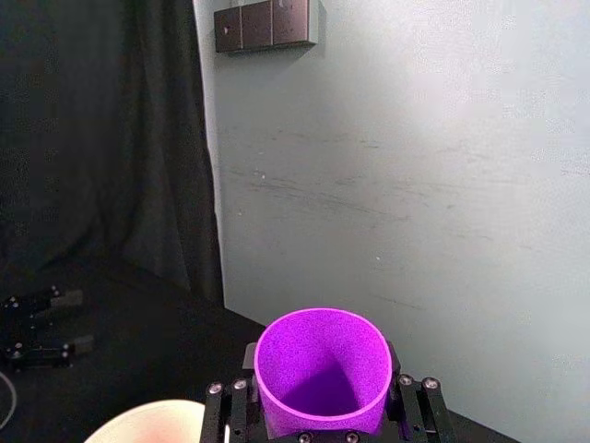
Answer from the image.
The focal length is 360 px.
Relative to the spot at pixel 441,214, how far back does the spot at pixel 147,20 sit? Give it in centimetres.
14.3 cm.

Report the depth value at the spot at pixel 41,171. Give it in centimetres.
75.9 cm.

Is the spot at pixel 121,250 farther from the camera than the spot at pixel 509,94, or is it the other way around?
The spot at pixel 121,250.

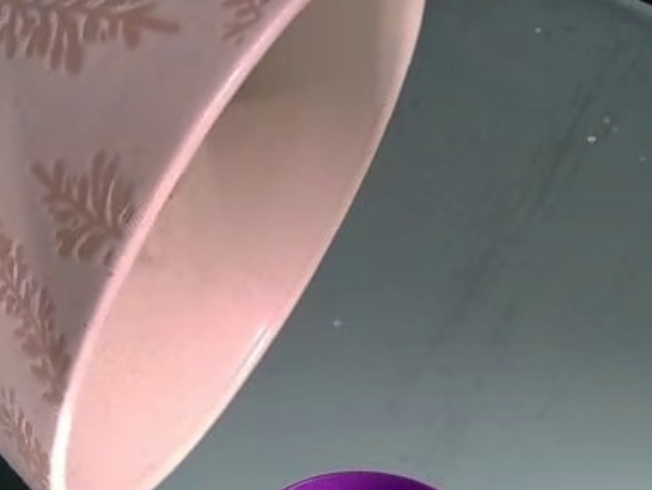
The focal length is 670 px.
Relative to the spot at pixel 133,386, how far back does the spot at pixel 434,381 sit? Give it in centimetres.
52.6 cm.

Report the depth value at the spot at pixel 147,50. Give it in centimetres.
8.7 cm.

Is the spot at pixel 615,405 farther from the camera than the spot at pixel 291,115, or is it the other way around?
The spot at pixel 615,405.

